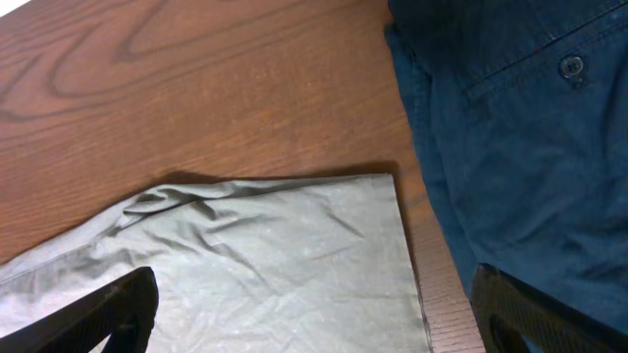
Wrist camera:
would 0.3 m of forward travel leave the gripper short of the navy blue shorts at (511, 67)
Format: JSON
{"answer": false}
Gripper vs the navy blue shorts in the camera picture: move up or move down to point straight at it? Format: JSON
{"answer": "up"}
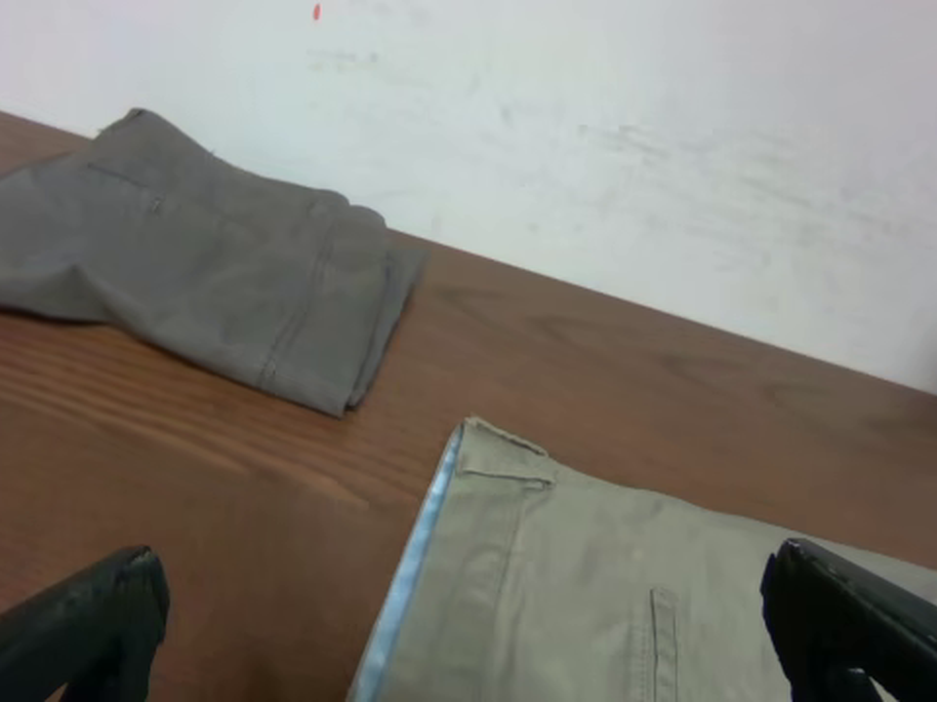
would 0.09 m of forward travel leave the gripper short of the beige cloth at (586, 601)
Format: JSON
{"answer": true}
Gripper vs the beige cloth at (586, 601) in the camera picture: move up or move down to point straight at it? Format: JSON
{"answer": "down"}
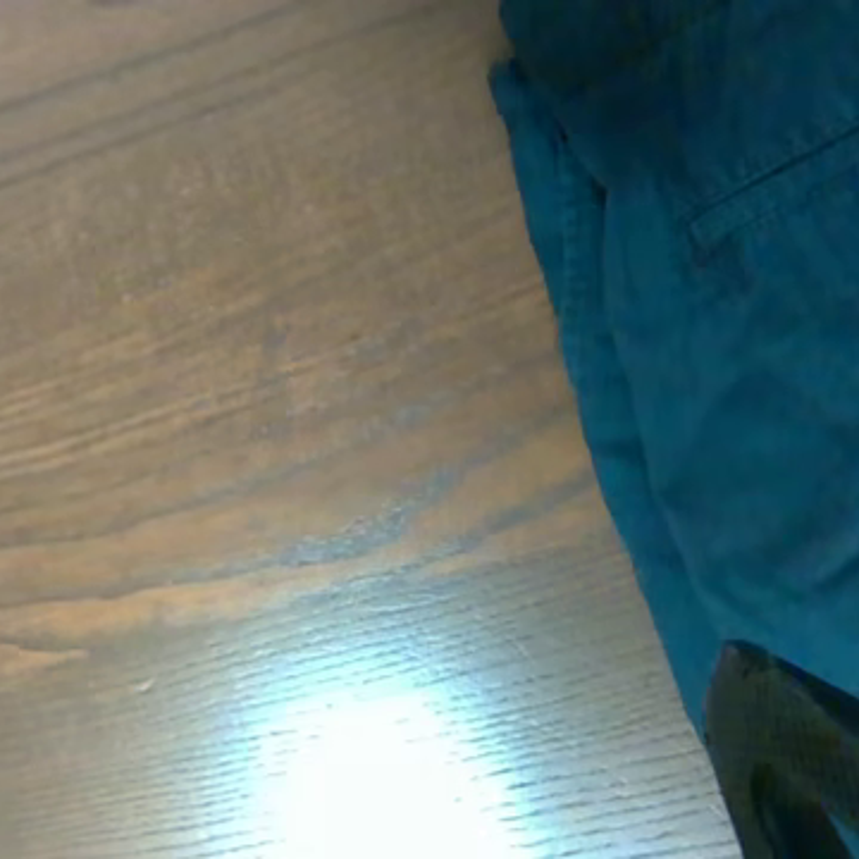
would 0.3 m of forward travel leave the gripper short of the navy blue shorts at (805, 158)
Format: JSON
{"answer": false}
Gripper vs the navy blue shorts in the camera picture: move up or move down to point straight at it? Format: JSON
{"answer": "up"}
